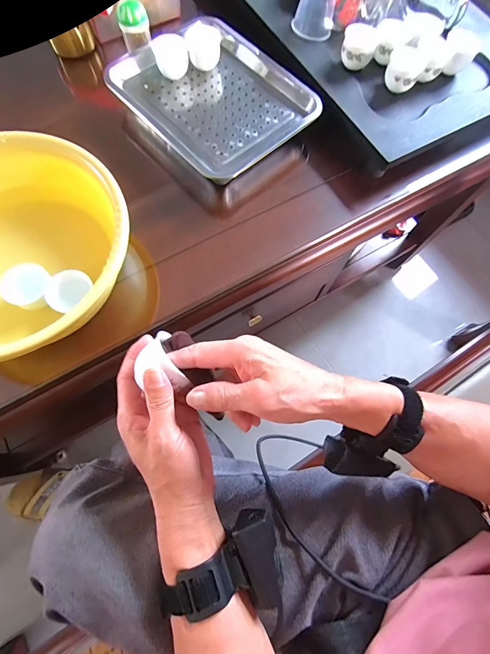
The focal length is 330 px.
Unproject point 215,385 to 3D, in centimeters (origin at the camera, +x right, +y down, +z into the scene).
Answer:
(-2.5, 4.8, 27.2)

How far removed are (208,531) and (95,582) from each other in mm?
103

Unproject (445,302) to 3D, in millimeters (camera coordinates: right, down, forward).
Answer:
(627, -76, 1029)

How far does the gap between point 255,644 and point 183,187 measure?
596 mm

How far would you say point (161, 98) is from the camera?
0.538 metres

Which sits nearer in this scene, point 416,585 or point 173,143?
point 416,585

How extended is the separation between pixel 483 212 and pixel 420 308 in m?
0.403

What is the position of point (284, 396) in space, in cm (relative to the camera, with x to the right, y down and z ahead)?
(3.1, 5.5, 25.7)

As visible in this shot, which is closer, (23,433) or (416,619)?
(416,619)

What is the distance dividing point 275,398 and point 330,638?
231 mm

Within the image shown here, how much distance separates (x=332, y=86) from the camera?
0.520m

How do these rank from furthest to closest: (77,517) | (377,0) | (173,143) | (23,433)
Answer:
(23,433) → (377,0) → (173,143) → (77,517)

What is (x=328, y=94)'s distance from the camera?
51.6cm

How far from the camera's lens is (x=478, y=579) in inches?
10.74

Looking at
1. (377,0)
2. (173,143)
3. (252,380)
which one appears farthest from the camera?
(377,0)

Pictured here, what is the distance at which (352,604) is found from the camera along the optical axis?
0.305 metres

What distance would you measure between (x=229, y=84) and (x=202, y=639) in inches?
28.12

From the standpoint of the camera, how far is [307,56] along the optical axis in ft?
1.789

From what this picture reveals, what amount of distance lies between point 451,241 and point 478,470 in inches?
46.10

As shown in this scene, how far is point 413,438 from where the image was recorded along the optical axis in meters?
0.286

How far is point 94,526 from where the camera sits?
0.295 metres

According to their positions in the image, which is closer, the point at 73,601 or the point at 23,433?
the point at 73,601

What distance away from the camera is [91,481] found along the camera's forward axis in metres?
0.331
